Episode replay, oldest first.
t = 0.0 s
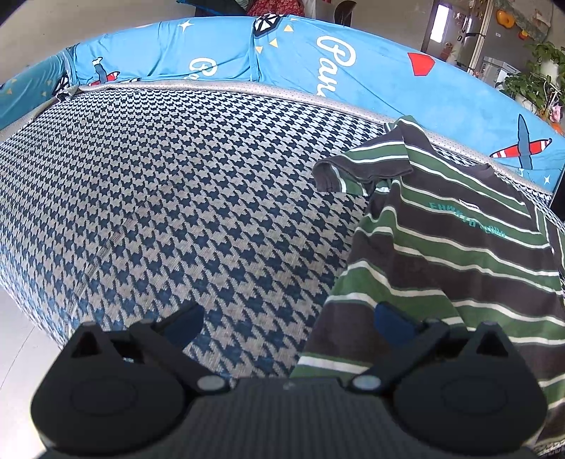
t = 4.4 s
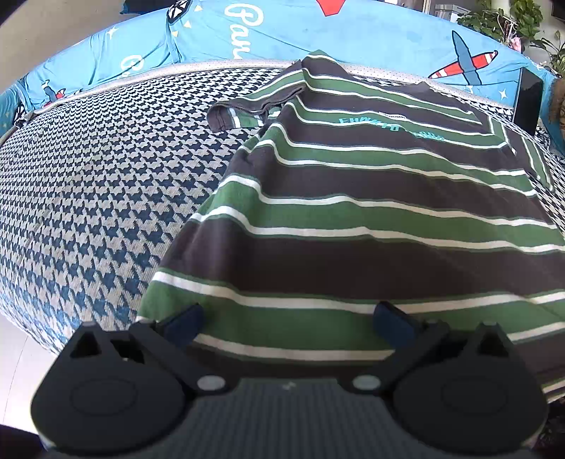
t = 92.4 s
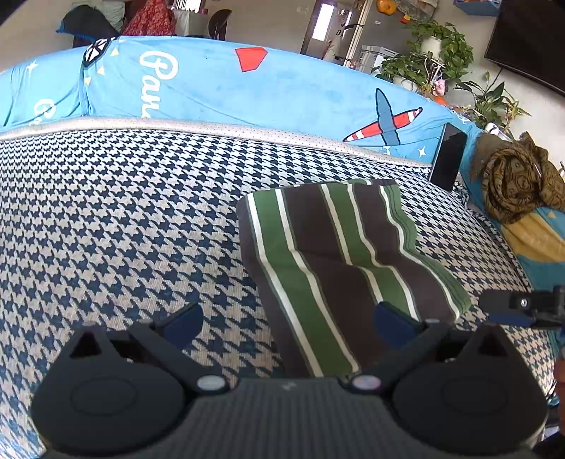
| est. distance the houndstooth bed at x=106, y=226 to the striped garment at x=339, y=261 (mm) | 252 |
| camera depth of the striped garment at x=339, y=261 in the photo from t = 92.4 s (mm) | 240 |
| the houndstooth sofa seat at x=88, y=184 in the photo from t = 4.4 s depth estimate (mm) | 241 |
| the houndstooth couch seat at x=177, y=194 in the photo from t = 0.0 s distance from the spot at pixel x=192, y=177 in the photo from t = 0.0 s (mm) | 35 |
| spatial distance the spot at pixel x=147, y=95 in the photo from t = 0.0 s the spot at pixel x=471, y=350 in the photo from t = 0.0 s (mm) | 666 |
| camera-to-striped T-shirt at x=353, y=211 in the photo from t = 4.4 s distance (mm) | 191 |
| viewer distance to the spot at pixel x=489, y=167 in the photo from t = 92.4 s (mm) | 374 |
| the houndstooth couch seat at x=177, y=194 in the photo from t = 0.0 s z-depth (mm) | 282 |
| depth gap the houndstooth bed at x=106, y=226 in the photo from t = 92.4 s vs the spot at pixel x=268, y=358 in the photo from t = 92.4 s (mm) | 51 |
